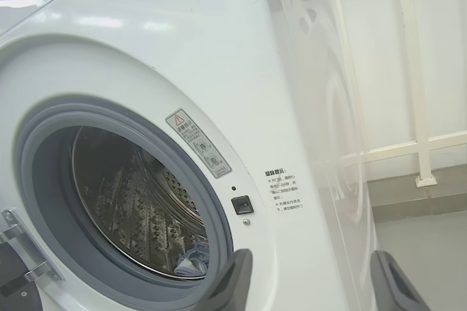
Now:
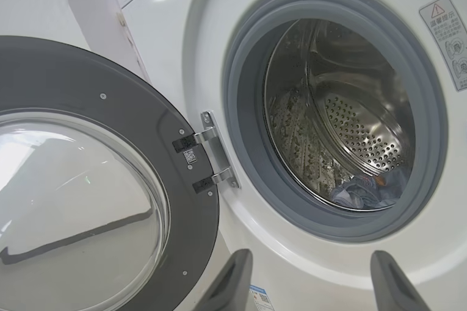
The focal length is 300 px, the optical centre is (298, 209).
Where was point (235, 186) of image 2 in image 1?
[58, 278]
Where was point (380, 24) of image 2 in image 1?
[140, 129]
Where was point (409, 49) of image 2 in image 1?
[169, 148]
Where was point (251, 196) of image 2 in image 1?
[79, 286]
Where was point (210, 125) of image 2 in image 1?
[13, 222]
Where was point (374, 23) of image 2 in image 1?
[136, 128]
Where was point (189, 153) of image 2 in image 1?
out of view
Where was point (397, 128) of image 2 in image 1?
hidden
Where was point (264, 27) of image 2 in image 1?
[44, 131]
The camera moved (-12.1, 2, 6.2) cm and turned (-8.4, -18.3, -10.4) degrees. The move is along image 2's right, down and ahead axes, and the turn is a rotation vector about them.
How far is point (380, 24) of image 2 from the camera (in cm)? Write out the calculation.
Same point in image 1: (140, 129)
Lens distortion: small
Without the rotation = (140, 129) rotated by (8.4, 18.3, 10.4) degrees = (262, 72)
Parallax in x = 262 − 380 = -118 px
Pixels from centre = 262 − 298 = -36 px
Depth = (focal length × move right − pixels from centre × move ahead) ÷ parallax = (300 × (-12.1) − (-36) × 6.2) ÷ (-118) = (-3630 − (-223.2)) ÷ (-118) = -3406.8 ÷ (-118) = 28.9 cm
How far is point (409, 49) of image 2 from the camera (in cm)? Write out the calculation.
Same point in image 1: (169, 148)
Lens distortion: small
Without the rotation = (169, 148) rotated by (8.4, 18.3, 10.4) degrees = (285, 93)
Parallax in x = 285 − 409 = -124 px
Pixels from centre = 285 − 298 = -13 px
Depth = (focal length × move right − pixels from centre × move ahead) ÷ parallax = (300 × (-12.1) − (-13) × 6.2) ÷ (-124) = (-3630 − (-80.6)) ÷ (-124) = -3549.4 ÷ (-124) = 28.6 cm
